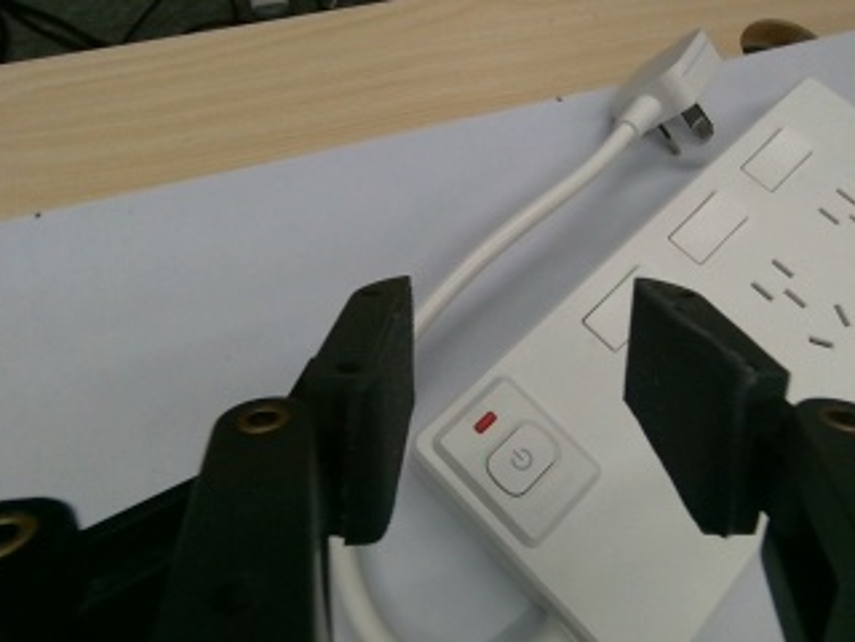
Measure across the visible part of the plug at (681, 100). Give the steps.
Real span ≈ 3.7 cm
Edges: (647, 62), (712, 134)
Apparent span = √((712 - 647)² + (134 - 62)²) = 97 px
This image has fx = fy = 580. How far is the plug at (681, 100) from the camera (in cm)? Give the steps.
Distance = focal length × real span / apparent span = 580 × 3.7 / 97 = 22.1 cm
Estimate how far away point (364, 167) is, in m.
0.22
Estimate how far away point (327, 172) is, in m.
0.22
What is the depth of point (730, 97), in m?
0.25
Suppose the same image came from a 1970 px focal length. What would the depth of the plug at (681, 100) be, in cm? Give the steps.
Distance = focal length × real span / apparent span = 1970 × 3.7 / 97 = 75.1 cm
